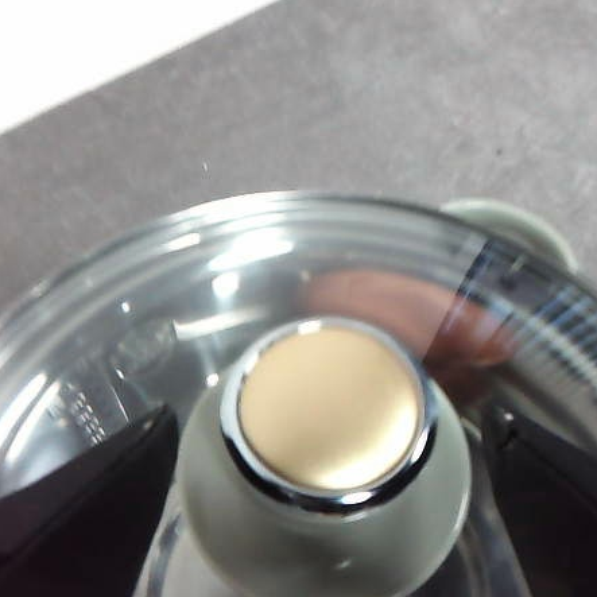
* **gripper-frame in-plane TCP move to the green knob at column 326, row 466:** 0.0 in to the left and 0.2 in down
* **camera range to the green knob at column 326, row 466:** 5.0 in
